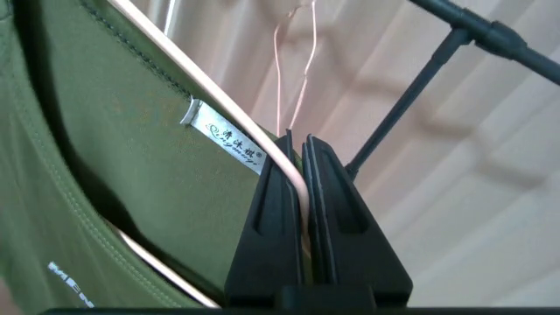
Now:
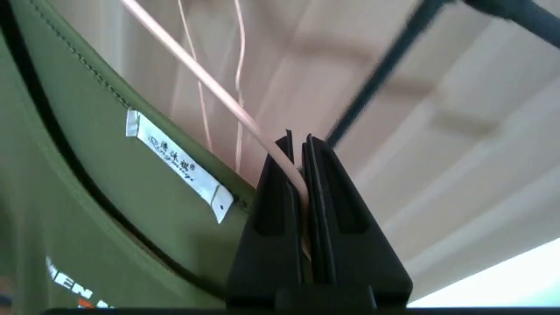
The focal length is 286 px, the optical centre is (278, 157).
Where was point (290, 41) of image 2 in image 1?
[349, 80]
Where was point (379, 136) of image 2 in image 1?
[422, 178]
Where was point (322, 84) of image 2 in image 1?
[372, 120]
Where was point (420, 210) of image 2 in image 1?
[461, 263]
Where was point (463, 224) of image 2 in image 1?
[511, 291]
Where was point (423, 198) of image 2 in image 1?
[463, 249]
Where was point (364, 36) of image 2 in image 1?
[412, 82]
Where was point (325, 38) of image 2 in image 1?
[379, 81]
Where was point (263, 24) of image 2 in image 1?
[330, 64]
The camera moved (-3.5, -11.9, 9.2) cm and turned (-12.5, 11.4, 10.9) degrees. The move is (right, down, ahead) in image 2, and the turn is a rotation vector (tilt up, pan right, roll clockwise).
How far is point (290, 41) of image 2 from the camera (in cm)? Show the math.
In image 1: (349, 80)
Lens distortion: small
Corrected for the turn = (349, 80) rotated by (12.5, -11.4, -10.9) degrees = (272, 3)
Shift in y = 3 - 41 = -38 px
Pixels from centre = 3 - 157 = -154 px
Depth = (focal length * move down - pixels from centre * move ahead) / shift = (286 * (-11.9) - (-154) * 9.2) / (-38) = (-3403.4 - (-1416.8)) / (-38) = -1986.6 / (-38) = 52.3 cm
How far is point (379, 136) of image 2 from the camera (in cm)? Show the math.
In image 1: (422, 178)
Lens distortion: small
Corrected for the turn = (422, 178) rotated by (12.5, -11.4, -10.9) degrees = (354, 95)
Shift in y = 95 - 136 = -41 px
Pixels from centre = 95 - 157 = -62 px
Depth = (focal length * move down - pixels from centre * move ahead) / shift = (286 * (-11.9) - (-62) * 9.2) / (-41) = (-3403.4 - (-570.4)) / (-41) = -2833 / (-41) = 69.1 cm
